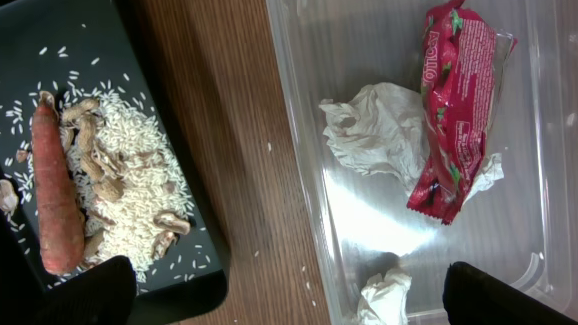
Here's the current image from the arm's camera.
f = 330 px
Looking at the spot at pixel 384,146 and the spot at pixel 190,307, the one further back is the spot at pixel 190,307.
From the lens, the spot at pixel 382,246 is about 26.2 centimeters away.
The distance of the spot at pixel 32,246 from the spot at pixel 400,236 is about 30.6 centimeters.
